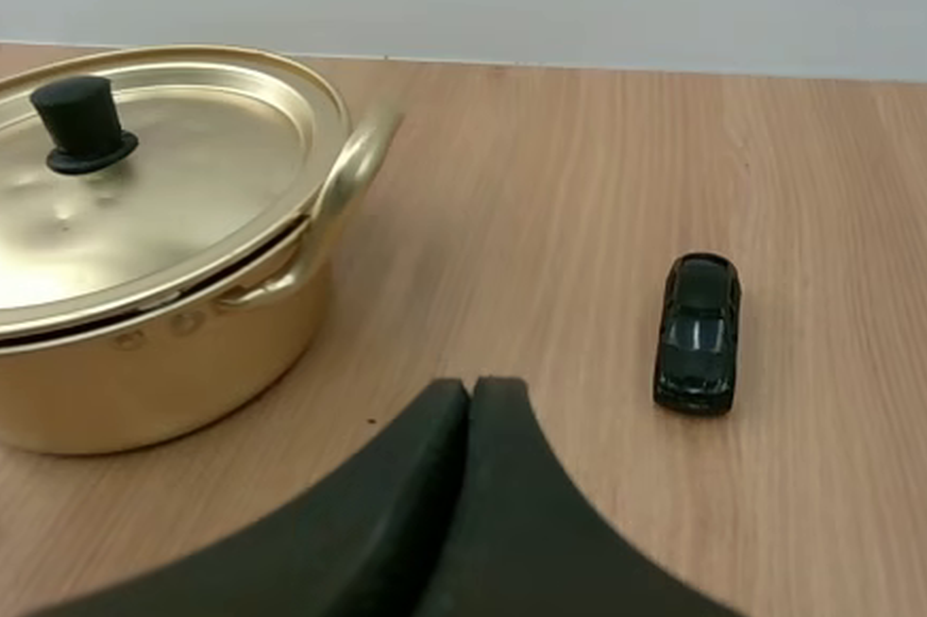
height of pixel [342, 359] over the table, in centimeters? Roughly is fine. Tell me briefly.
Measured up from the table, pixel [342, 359] is at 0 cm.
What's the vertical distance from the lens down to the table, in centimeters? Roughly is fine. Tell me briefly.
The lens's height over the table is 22 cm.
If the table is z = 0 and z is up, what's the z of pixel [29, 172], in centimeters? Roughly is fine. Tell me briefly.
Pixel [29, 172] is 7 cm above the table.
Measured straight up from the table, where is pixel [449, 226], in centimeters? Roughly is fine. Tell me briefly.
Pixel [449, 226] is 0 cm above the table.
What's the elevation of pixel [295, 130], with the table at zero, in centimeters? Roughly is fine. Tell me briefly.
Relative to the table, the height of pixel [295, 130] is 7 cm.
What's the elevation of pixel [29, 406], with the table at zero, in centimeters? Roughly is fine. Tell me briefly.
Measured up from the table, pixel [29, 406] is at 3 cm.
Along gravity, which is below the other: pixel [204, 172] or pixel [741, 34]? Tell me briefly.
The one that's lower is pixel [741, 34].
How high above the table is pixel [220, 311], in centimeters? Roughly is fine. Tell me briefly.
Measured up from the table, pixel [220, 311] is at 6 cm.
